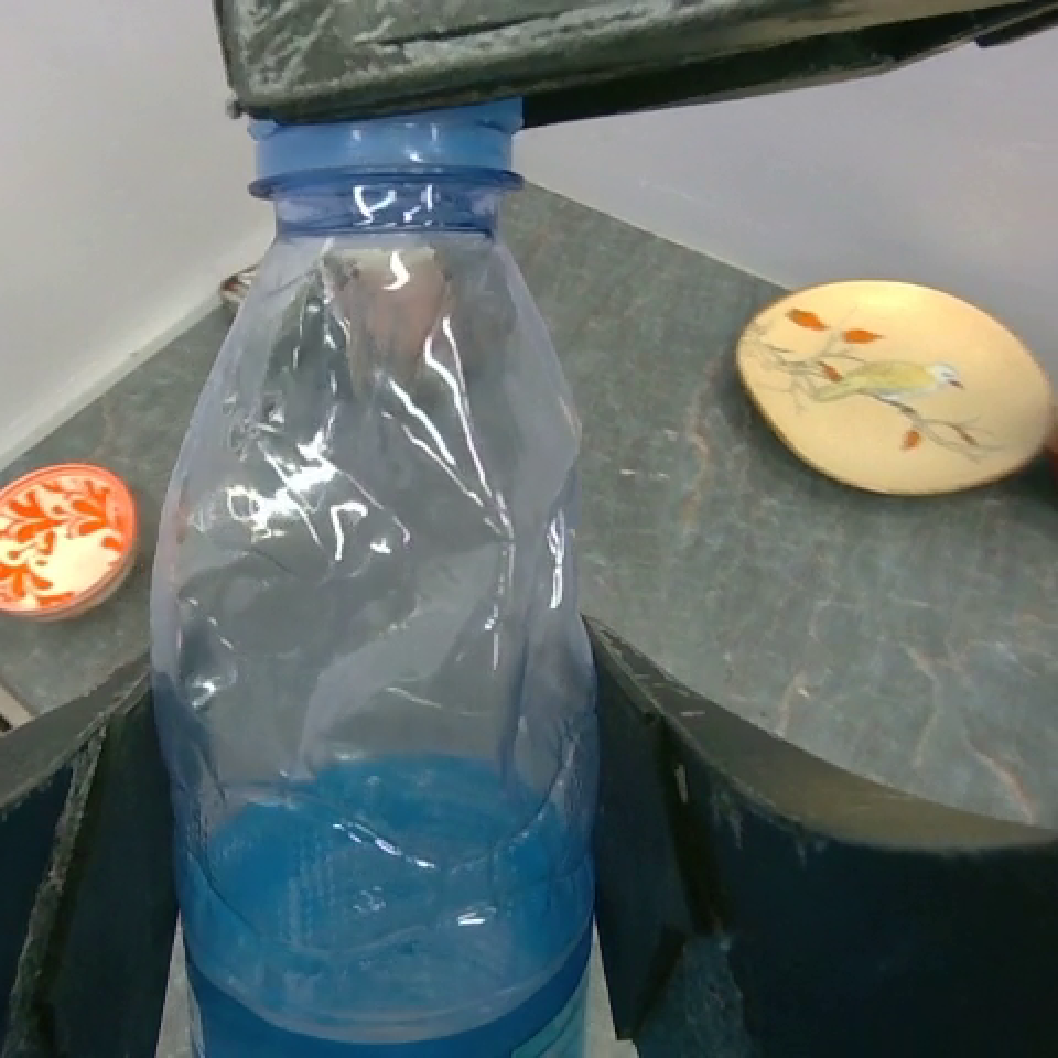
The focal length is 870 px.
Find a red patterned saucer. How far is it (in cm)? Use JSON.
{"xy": [47, 549], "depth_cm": 59.6}
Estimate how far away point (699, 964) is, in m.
0.083
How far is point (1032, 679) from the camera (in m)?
0.493
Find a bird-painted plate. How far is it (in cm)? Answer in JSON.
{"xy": [895, 386], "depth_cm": 61.1}
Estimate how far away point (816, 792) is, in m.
0.078
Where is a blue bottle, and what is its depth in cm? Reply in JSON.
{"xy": [375, 671], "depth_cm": 9.6}
